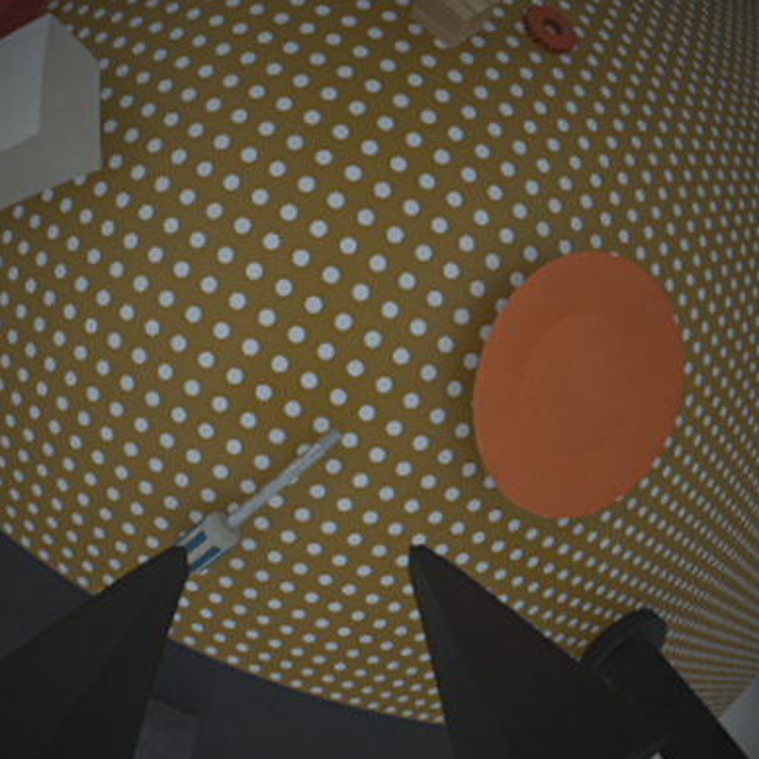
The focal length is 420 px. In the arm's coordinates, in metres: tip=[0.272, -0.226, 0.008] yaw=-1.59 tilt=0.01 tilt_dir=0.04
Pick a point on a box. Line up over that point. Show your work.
Box: at (4, 126)
Going straight down, the gripper lands at: (303, 476)
Offset right in the image: about -0.128 m
Offset up in the image: about 0.176 m
Image right, in the arm's axes = (cos(yaw), sin(yaw)) = (cos(-1.59), sin(-1.59)) = (-0.019, -1.000)
Image up, in the arm's axes = (-sin(yaw), cos(yaw)) = (1.000, -0.019)
Move = offset right * image right + offset up * image up = -0.128 * (-0.019, -1.000) + 0.176 * (1.000, -0.019) = (0.178, 0.125) m
Target = tip + move = (0.272, -0.226) + (0.178, 0.125) = (0.450, -0.101) m
Distance to move = sqrt(0.178^2 + 0.125^2) = 0.218 m
Lined up to begin with (within 0.02 m)? 0.218 >= 0.02, so no
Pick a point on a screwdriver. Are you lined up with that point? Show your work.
Screwdriver: at (223, 527)
Going straight down, the gripper lands at: (303, 476)
Offset right in the image: about -0.041 m
Offset up in the image: about -0.021 m
Image right, in the arm's axes = (cos(yaw), sin(yaw)) = (cos(-1.59), sin(-1.59)) = (-0.019, -1.000)
Image up, in the arm's axes = (-sin(yaw), cos(yaw)) = (1.000, -0.019)
Move = offset right * image right + offset up * image up = -0.041 * (-0.019, -1.000) + (-0.021) * (1.000, -0.019) = (-0.020, 0.041) m
Target = tip + move = (0.272, -0.226) + (-0.020, 0.041) = (0.252, -0.185) m
Distance to move = sqrt((-0.020)^2 + 0.041^2) = 0.046 m
Lined up (within 0.02 m)? 0.046 >= 0.02, so no
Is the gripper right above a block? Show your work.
Block: at (452, 4)
Going straight down, the gripper lands at: (303, 476)
Offset right in the image: about 0.075 m
Offset up in the image: about 0.241 m
Image right, in the arm's axes = (cos(yaw), sin(yaw)) = (cos(-1.59), sin(-1.59)) = (-0.019, -1.000)
Image up, in the arm's axes = (-sin(yaw), cos(yaw)) = (1.000, -0.019)
Move = offset right * image right + offset up * image up = 0.075 * (-0.019, -1.000) + 0.241 * (1.000, -0.019) = (0.240, -0.080) m
Target = tip + move = (0.272, -0.226) + (0.240, -0.080) = (0.512, -0.306) m
Distance to move = sqrt(0.240^2 + (-0.080)^2) = 0.253 m
Lined up (within 0.02 m)? 0.253 >= 0.02, so no
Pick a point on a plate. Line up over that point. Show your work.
Plate: at (578, 386)
Going straight down, the gripper lands at: (303, 476)
Offset right in the image: about 0.151 m
Offset up in the image: about 0.045 m
Image right, in the arm's axes = (cos(yaw), sin(yaw)) = (cos(-1.59), sin(-1.59)) = (-0.019, -1.000)
Image up, in the arm's axes = (-sin(yaw), cos(yaw)) = (1.000, -0.019)
Move = offset right * image right + offset up * image up = 0.151 * (-0.019, -1.000) + 0.045 * (1.000, -0.019) = (0.042, -0.152) m
Target = tip + move = (0.272, -0.226) + (0.042, -0.152) = (0.314, -0.378) m
Distance to move = sqrt(0.042^2 + (-0.152)^2) = 0.158 m
Lined up to begin with (within 0.02 m)? 0.158 >= 0.02, so no
